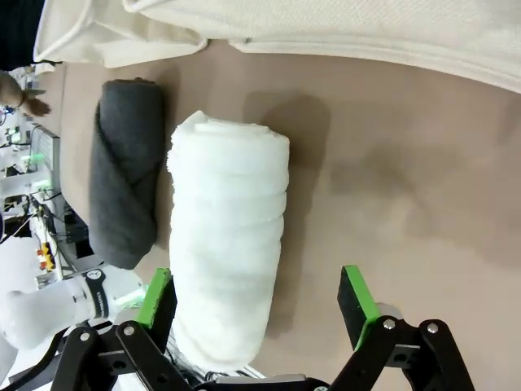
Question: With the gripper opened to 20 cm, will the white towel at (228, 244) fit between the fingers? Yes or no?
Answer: yes

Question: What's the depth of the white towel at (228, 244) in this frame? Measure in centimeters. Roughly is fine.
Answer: The depth is 19 cm.

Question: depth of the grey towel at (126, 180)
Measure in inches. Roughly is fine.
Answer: Its depth is about 12 in.

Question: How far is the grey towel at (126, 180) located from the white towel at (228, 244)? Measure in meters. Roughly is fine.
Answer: That's roughly 0.17 m.

